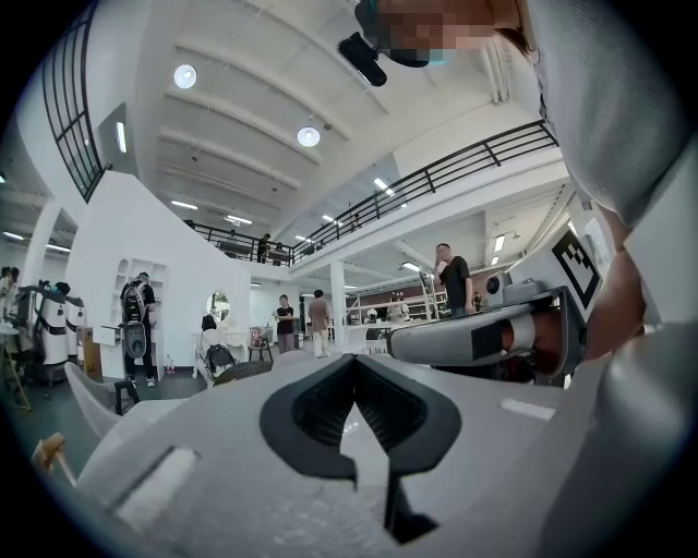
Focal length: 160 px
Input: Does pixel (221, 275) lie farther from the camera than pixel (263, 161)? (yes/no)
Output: No
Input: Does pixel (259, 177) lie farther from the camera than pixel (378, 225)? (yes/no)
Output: Yes
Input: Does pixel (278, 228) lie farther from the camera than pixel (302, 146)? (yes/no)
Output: Yes
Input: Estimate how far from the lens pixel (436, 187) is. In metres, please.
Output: I'd say 2.65 metres.
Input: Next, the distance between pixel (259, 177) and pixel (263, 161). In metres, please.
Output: 0.64 metres or so.
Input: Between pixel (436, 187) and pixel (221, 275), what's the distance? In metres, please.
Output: Around 4.43 metres, point to point.
